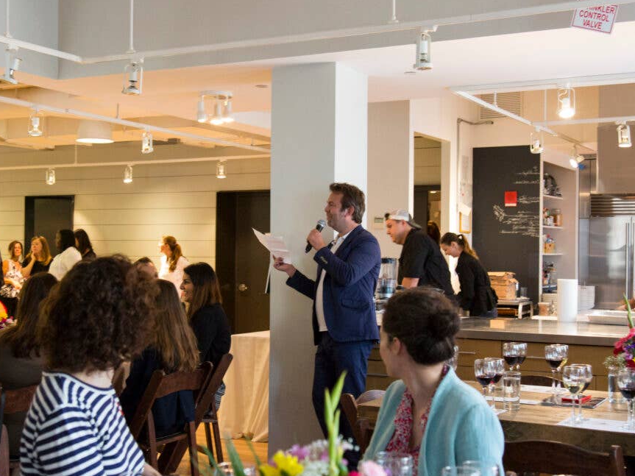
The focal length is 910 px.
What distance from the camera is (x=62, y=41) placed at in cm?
660

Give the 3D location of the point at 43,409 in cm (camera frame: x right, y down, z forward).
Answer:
(-72, 45, 241)

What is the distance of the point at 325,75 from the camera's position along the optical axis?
230 inches

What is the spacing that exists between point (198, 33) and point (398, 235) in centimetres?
217

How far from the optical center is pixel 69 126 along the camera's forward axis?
10724 millimetres

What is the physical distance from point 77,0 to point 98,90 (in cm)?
74

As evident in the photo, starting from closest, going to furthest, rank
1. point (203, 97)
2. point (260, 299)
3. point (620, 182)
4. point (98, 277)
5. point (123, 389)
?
point (98, 277) < point (123, 389) < point (203, 97) < point (620, 182) < point (260, 299)

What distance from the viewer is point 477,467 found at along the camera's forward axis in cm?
187

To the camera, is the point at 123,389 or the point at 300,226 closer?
the point at 123,389

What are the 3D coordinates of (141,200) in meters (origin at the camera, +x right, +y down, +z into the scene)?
(-2.59, -0.55, 13.38)

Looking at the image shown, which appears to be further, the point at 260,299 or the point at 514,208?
the point at 260,299

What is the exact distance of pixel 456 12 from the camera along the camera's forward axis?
5067 mm

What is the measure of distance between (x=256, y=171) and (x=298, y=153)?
6620mm

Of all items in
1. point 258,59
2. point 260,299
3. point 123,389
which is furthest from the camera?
point 260,299

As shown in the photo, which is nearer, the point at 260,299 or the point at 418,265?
the point at 418,265

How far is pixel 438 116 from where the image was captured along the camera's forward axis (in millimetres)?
9916

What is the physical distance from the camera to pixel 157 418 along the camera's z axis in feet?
16.3

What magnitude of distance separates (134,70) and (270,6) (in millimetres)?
1090

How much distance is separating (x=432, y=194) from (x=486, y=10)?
6.26m

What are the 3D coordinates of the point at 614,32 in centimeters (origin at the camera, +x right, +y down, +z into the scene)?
(161, -111, 494)

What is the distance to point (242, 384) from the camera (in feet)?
23.8

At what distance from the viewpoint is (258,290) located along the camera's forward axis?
1270 centimetres

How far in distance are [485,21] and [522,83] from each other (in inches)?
51.7
